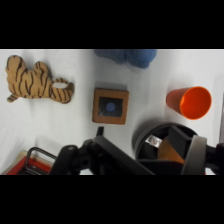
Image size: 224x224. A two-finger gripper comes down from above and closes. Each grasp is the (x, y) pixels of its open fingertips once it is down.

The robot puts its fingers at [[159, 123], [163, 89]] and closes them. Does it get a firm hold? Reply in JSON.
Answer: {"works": false, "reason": "misses"}

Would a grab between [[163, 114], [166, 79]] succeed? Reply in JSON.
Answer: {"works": false, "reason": "misses"}

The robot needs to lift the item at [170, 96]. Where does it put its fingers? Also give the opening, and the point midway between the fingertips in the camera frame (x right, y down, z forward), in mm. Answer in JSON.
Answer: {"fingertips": [[183, 118], [192, 84]], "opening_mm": 90, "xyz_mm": [195, -30, 313]}

